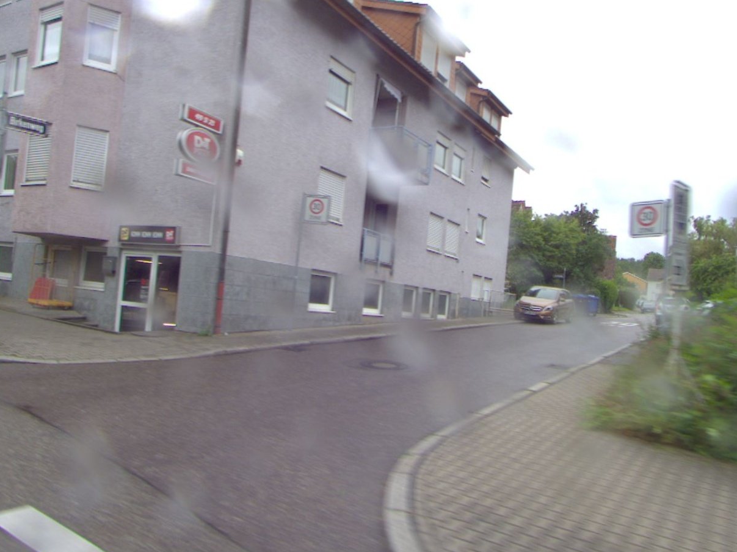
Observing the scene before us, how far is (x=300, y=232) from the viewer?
14.4 m

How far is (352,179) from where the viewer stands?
16.6 meters

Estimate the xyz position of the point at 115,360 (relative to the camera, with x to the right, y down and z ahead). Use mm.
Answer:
(-3900, 1261, 9145)

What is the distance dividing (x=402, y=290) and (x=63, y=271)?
9.83 meters

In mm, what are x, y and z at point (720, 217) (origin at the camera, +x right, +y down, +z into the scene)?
(38638, -6125, 67600)

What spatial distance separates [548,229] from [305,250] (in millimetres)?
29908

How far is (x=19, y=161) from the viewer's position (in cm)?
1459

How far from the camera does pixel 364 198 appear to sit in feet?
56.4

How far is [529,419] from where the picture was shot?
7.28 metres

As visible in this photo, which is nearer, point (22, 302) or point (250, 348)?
point (250, 348)

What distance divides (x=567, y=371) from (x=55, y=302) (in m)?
11.9

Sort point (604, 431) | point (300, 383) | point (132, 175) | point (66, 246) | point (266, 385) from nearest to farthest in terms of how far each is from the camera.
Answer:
point (604, 431) < point (266, 385) < point (300, 383) < point (132, 175) < point (66, 246)

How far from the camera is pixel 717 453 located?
6327mm

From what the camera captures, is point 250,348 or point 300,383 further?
point 250,348

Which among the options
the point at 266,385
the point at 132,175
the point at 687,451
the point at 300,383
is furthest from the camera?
the point at 132,175

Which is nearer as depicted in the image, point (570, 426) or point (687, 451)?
point (687, 451)

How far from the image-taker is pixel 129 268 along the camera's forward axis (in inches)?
561

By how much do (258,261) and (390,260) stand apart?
6135 mm

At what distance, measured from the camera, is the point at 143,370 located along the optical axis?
871 cm

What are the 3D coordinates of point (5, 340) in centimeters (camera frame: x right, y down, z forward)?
(-597, 101, 968)

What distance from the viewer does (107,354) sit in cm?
945

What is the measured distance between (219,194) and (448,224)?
37.9 feet

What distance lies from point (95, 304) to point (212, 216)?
14.1ft
